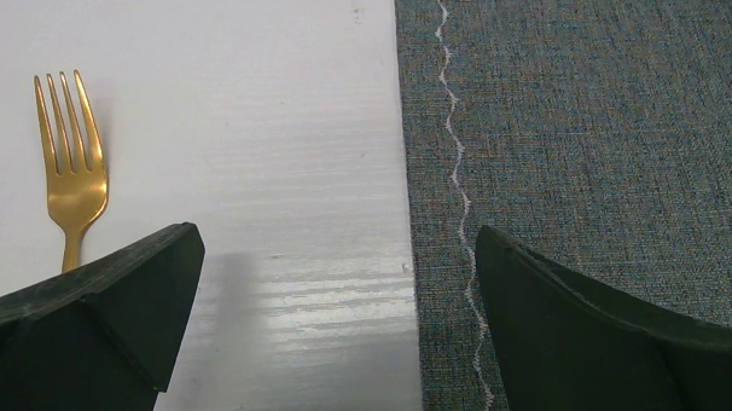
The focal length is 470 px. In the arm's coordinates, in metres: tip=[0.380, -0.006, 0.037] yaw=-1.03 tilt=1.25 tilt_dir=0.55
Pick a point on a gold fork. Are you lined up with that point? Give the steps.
Gold fork: at (75, 171)
Spot straight below the gripper: (342, 257)
Offset right in the image ≈ -0.113 m
Offset up in the image ≈ 0.034 m
Image right, in the arm's axes = (cos(yaw), sin(yaw)) = (cos(-1.03), sin(-1.03)) = (0.515, -0.857)
Image up, in the arm's axes = (-sin(yaw), cos(yaw)) = (0.857, 0.515)
Move = offset right × image right + offset up × image up = -0.113 × (0.515, -0.857) + 0.034 × (0.857, 0.515) = (-0.029, 0.114) m
Target = tip + move = (0.380, -0.006) + (-0.029, 0.114) = (0.351, 0.108) m
Length of the move = √((-0.029)² + 0.114²) = 0.118 m
Lined up (within 0.02 m)? 0.118 ≥ 0.02, so no
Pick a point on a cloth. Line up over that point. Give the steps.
Cloth: at (564, 13)
Spot straight below the gripper: (342, 257)
Offset right in the image ≈ 0.102 m
Offset up in the image ≈ 0.113 m
Image right, in the arm's axes = (cos(yaw), sin(yaw)) = (cos(-1.03), sin(-1.03)) = (0.515, -0.857)
Image up, in the arm's axes = (-sin(yaw), cos(yaw)) = (0.857, 0.515)
Move = offset right × image right + offset up × image up = 0.102 × (0.515, -0.857) + 0.113 × (0.857, 0.515) = (0.149, -0.029) m
Target = tip + move = (0.380, -0.006) + (0.149, -0.029) = (0.529, -0.035) m
Length of the move = √(0.149² + (-0.029)²) = 0.152 m
Lined up before moving (within 0.02 m)? 0.152 ≥ 0.02, so no
